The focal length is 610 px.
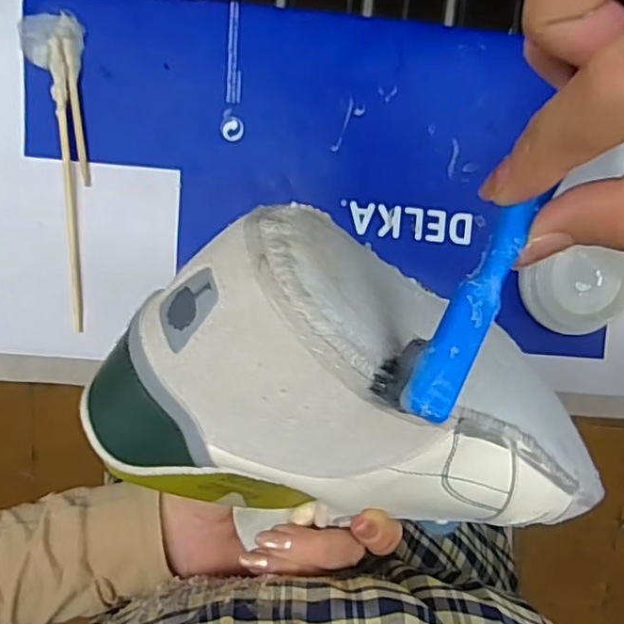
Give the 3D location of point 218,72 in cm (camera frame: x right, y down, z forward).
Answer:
(-6.1, -16.0, 44.8)

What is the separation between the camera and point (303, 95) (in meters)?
0.45

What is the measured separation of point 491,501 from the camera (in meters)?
0.25

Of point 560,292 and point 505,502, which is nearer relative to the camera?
point 505,502

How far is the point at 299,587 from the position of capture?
0.23 metres

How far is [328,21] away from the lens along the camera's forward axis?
453 mm

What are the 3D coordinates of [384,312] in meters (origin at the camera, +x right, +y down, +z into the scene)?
(0.023, 0.001, 0.184)

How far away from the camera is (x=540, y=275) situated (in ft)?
1.38

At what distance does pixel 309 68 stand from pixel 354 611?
14.21 inches

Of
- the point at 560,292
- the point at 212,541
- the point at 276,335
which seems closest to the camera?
the point at 276,335

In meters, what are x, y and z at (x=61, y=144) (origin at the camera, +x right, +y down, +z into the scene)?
(-0.167, -0.109, 0.443)

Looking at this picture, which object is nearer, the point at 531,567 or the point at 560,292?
the point at 560,292

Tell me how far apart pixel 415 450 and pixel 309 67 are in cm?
32.8

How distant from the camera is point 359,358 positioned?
16.1cm

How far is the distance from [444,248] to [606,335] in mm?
143

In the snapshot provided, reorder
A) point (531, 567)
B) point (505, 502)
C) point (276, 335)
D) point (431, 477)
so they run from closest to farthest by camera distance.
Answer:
point (276, 335) < point (431, 477) < point (505, 502) < point (531, 567)

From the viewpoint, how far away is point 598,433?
47.21 inches

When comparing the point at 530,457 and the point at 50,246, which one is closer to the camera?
the point at 530,457

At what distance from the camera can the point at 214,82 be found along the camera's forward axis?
17.66 inches

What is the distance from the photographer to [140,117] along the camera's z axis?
45.0cm

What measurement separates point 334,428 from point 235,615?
9.6 cm

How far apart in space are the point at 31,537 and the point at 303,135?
12.11 inches

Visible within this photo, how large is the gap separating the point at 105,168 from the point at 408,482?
0.33 m
